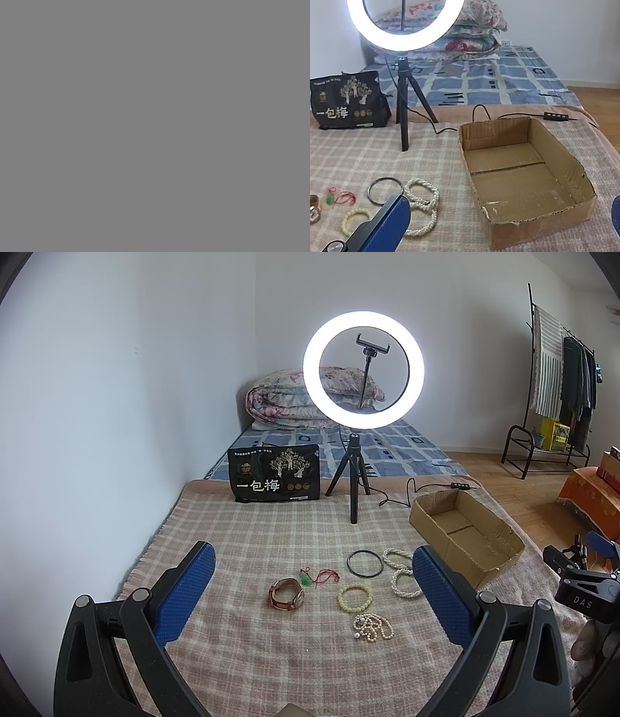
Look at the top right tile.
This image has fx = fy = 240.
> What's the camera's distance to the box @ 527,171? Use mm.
~436 mm
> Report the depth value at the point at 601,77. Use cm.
~169.1 cm
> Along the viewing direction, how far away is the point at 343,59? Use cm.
~102.5 cm
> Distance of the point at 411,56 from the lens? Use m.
~1.234 m
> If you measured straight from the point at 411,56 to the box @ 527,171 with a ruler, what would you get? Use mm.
~1008 mm
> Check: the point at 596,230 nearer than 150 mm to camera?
No
